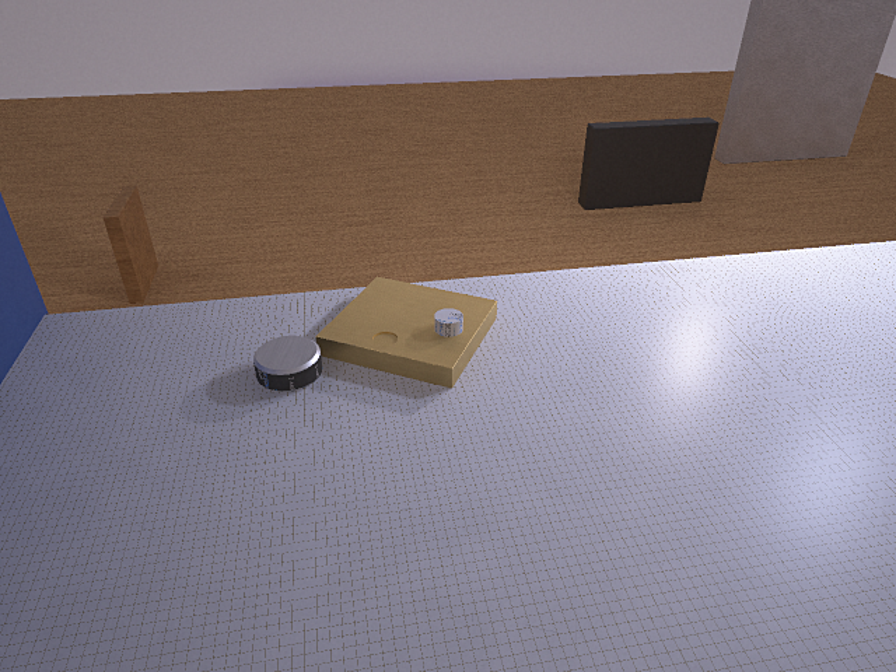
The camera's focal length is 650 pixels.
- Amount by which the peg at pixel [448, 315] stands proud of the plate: 2.1 centimetres
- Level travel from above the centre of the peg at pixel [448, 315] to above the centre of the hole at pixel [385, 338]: 8.8 centimetres
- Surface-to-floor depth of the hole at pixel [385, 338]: 0.3 centimetres
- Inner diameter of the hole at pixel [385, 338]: 3.4 centimetres
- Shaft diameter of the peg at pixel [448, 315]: 3.9 centimetres
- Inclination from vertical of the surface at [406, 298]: 90°
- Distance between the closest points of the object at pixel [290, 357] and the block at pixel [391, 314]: 0.9 centimetres
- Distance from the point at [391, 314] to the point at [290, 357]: 16.3 centimetres
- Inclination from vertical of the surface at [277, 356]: 90°
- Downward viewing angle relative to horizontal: 33°
